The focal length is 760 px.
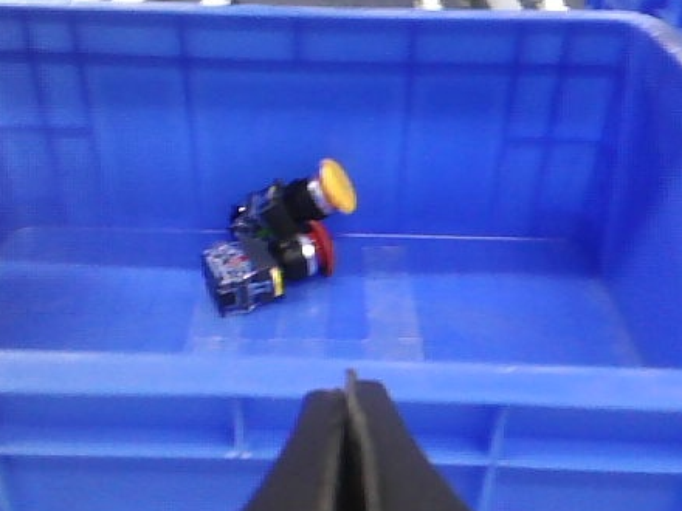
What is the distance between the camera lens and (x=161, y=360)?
0.199 m

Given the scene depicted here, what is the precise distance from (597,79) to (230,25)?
22.5cm

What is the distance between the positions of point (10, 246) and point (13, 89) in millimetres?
106

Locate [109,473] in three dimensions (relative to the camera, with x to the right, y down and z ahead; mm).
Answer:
(-66, 62, 219)

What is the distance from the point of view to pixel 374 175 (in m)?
0.507

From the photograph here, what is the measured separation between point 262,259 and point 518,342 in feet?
0.529

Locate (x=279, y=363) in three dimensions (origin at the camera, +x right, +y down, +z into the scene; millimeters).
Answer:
(-16, 28, 200)

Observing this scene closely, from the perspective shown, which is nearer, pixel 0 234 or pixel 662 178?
pixel 662 178

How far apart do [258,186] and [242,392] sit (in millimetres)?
332

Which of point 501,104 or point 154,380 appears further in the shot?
point 501,104

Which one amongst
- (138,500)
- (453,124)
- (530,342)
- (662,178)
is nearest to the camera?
(138,500)

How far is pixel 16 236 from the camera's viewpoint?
0.519 metres

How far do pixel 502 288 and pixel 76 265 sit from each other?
0.277m

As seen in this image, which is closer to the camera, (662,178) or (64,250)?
(662,178)

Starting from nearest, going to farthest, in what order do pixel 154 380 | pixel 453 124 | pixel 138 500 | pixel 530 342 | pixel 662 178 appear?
1. pixel 154 380
2. pixel 138 500
3. pixel 662 178
4. pixel 530 342
5. pixel 453 124

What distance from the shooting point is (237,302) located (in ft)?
1.525

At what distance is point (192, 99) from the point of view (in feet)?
1.558

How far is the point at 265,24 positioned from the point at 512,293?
0.744 ft

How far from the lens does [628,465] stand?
0.694 feet

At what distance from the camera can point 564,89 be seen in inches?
18.59

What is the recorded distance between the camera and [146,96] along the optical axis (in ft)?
1.556

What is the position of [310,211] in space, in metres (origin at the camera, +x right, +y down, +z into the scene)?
(-0.019, -0.028, 0.489)

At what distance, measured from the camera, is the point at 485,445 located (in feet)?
0.689
